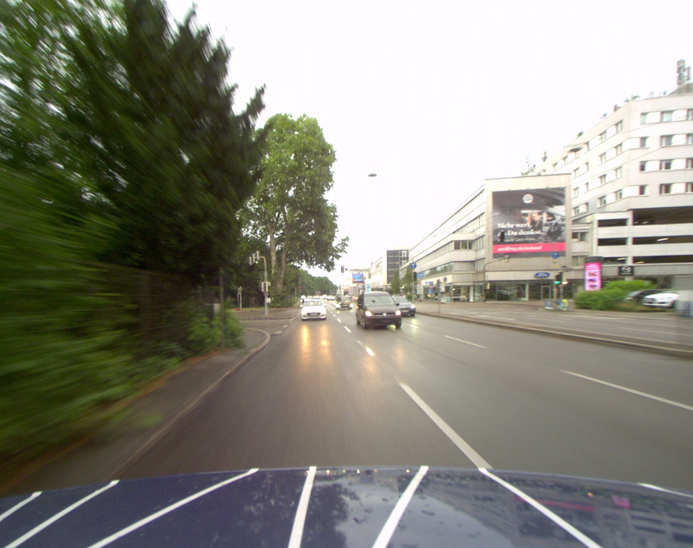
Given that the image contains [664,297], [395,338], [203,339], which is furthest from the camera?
[664,297]

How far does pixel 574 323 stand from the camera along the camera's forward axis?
17734 mm

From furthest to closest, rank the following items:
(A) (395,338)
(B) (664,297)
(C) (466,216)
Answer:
(C) (466,216)
(B) (664,297)
(A) (395,338)

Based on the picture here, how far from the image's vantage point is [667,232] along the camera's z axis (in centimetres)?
5183

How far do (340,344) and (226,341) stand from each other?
3.99m

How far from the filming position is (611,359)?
27.4ft

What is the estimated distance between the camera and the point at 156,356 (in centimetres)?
688

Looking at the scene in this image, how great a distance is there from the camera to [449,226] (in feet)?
250

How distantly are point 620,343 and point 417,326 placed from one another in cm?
821

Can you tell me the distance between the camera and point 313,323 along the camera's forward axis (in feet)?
68.1

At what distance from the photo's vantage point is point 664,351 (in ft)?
27.8

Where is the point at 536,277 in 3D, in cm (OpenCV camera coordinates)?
(2749, 67, 5220)

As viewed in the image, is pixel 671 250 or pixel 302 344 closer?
pixel 302 344

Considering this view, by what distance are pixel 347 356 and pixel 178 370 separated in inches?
175

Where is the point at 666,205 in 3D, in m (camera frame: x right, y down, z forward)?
(43.78, -9.12, 51.75)

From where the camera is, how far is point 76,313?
14.9ft

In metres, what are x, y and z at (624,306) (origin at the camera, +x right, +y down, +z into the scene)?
(20.28, 2.50, 26.65)

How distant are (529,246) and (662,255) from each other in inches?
677

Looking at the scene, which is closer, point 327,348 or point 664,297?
point 327,348

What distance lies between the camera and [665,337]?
12.3 meters

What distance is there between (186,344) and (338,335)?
26.0 ft

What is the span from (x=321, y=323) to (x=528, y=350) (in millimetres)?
12903

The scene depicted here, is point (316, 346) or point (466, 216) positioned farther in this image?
point (466, 216)
